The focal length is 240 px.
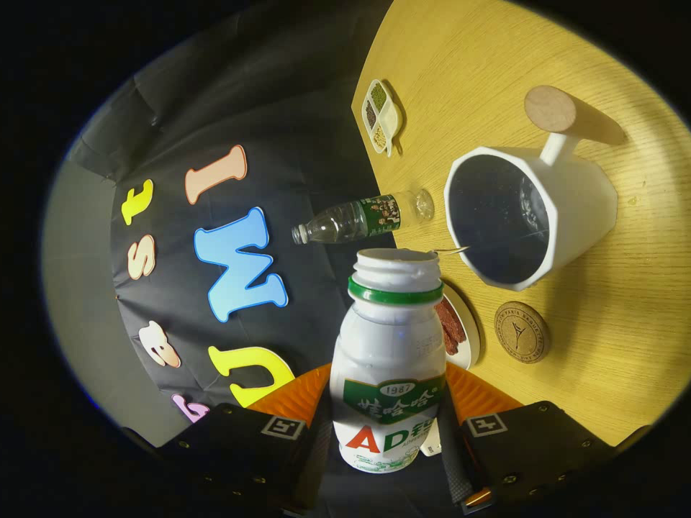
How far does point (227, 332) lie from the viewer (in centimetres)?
66.3

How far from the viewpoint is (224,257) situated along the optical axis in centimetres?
67.4

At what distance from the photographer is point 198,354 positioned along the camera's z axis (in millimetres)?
667

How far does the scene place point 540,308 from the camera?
169 millimetres

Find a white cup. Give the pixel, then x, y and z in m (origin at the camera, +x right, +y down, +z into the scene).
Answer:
[533, 215], at (0.135, -0.040, 0.130)

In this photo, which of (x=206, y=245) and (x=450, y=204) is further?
(x=206, y=245)

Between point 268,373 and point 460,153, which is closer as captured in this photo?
point 460,153

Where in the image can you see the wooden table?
(641, 301)

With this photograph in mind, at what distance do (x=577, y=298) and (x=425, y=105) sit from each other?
328mm

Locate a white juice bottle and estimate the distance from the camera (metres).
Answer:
(389, 345), 0.087 metres

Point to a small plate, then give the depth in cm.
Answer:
(471,343), 27.6 cm

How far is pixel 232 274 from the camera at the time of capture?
0.67 metres

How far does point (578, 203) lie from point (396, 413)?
14.3 centimetres

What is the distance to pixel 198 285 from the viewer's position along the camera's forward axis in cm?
67.6

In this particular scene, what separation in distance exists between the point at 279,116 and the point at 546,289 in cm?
92.4

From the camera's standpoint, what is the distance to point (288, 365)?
64.6cm

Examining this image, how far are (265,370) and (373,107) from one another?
86.1 cm

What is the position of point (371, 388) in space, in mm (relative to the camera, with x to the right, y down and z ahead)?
(8, 63, 86)

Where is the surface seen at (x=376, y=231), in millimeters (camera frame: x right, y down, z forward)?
(45, -47, 344)

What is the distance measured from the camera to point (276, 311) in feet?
2.16

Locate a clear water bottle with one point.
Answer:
[360, 218]

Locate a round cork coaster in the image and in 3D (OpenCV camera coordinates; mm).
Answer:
[522,332], at (191, 93, 195)

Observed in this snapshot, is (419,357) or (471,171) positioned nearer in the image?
(419,357)
